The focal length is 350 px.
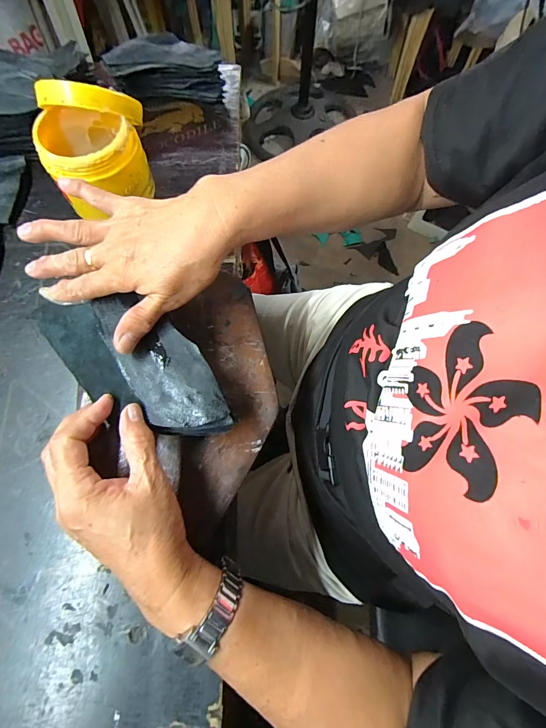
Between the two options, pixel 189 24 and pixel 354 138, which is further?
pixel 189 24

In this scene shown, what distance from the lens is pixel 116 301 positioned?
0.972 ft

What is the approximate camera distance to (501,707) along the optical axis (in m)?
0.179

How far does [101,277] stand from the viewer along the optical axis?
0.273 metres

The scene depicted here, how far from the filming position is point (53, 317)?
29.1 centimetres

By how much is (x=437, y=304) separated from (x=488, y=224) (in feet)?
0.161

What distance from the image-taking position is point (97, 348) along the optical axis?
0.279 meters

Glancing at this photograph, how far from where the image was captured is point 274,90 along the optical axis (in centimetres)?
153.2

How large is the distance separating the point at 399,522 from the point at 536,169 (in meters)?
0.210

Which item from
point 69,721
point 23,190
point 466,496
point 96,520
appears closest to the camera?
point 466,496

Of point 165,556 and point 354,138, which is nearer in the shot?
point 165,556

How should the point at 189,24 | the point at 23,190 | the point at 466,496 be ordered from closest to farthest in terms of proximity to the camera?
the point at 466,496 < the point at 23,190 < the point at 189,24

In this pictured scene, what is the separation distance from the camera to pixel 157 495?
0.764ft

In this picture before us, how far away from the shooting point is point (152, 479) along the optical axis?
23.5 centimetres

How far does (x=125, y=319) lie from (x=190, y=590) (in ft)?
0.632

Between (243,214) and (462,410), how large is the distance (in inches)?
7.59

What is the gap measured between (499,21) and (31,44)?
1.659 metres

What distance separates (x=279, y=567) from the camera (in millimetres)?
447

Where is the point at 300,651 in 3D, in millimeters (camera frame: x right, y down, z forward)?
(19, 191, 230)

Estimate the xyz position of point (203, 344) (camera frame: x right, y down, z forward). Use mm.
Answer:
(-65, -19, 325)

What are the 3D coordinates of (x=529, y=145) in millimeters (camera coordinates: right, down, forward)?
(152, -130, 205)

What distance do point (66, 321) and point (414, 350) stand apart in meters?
0.272
